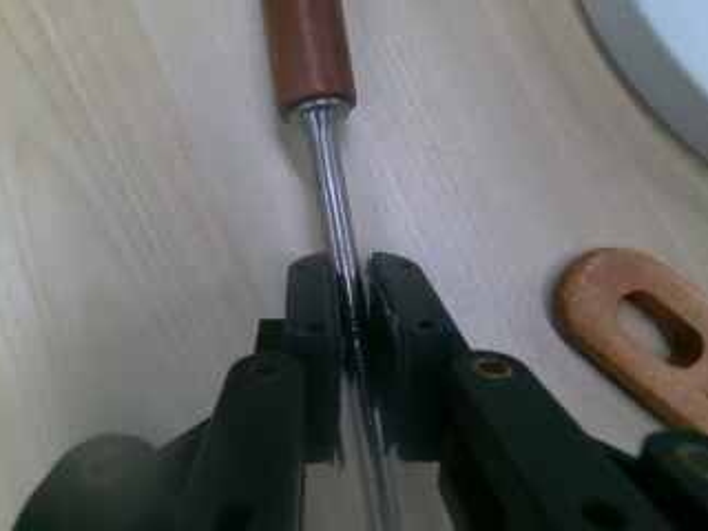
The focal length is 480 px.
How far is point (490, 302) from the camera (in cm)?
11.2
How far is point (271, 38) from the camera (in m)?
0.107
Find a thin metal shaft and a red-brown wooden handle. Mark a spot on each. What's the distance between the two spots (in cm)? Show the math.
Thin metal shaft: pixel (339, 222), depth ≈ 9.4 cm
Red-brown wooden handle: pixel (308, 51), depth ≈ 10.2 cm
Offset in the image plane ≈ 3.7 cm
Depth offset = 10.2 - 9.4 = 0.8 cm
Straight-line distance = √(offset in the image plane² + depth offset²) = √(3.7² + 0.8²) = 3.8 cm
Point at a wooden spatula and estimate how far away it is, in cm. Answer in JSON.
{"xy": [664, 332], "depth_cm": 10.9}
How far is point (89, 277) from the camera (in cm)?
11.7
